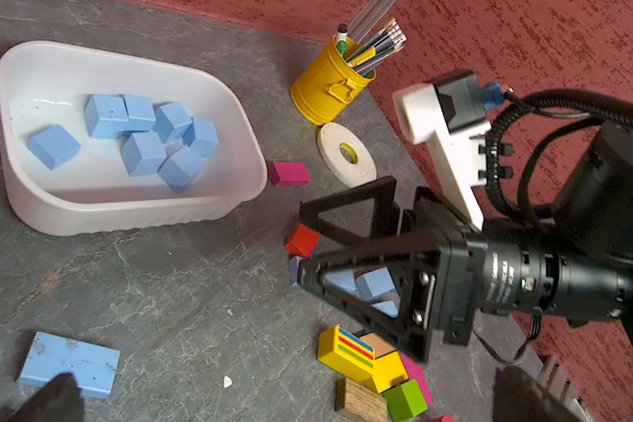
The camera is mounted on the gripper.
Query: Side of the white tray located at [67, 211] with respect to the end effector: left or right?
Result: left
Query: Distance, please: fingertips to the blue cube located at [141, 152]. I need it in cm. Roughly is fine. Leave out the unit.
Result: 35
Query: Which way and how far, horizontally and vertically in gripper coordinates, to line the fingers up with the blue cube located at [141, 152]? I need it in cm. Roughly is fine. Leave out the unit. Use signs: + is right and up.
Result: (-14, -10)
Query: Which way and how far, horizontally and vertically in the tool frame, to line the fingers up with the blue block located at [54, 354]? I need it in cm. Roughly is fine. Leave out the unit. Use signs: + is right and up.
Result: (-16, -16)
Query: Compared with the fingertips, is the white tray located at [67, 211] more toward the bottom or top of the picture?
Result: top
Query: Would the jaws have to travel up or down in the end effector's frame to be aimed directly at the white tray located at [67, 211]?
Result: down
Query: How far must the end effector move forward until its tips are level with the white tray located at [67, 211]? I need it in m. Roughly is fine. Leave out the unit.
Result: 0.19
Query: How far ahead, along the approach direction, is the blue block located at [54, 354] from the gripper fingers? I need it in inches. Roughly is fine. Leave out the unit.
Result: 5
